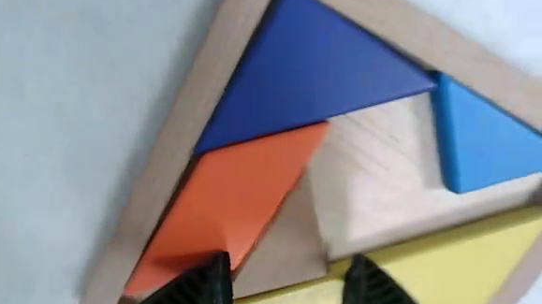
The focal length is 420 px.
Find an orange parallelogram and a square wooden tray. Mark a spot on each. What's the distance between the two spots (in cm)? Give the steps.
Orange parallelogram: at (234, 193), depth ≈ 11.9 cm
Square wooden tray: at (224, 76), depth ≈ 11.0 cm
Difference across the image ≈ 3.0 cm
Depth difference = 11.9 − 11.0 = 0.9 cm
Total distance = √(difference across the image² + depth difference²) = √(3.0² + 0.9²) = 3.1 cm
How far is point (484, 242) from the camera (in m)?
0.128
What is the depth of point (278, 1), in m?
0.106
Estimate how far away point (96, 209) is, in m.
0.127
